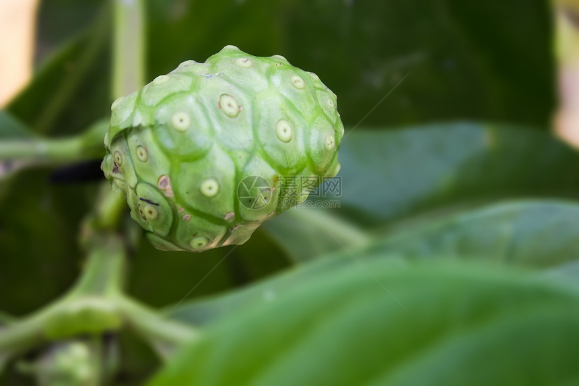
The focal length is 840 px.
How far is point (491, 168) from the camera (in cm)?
29.4
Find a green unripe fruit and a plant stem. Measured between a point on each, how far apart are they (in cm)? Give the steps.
Green unripe fruit: at (221, 147), depth: about 15.9 cm
Plant stem: at (156, 327), depth: about 23.4 cm
Difference in the image plane: about 5.2 cm
Depth difference = 23.4 - 15.9 = 7.5 cm
Distance = sqrt(difference in the image plane^2 + depth difference^2) = sqrt(5.2^2 + 7.5^2) = 9.1 cm
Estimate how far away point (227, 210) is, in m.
0.16
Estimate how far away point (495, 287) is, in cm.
19.4
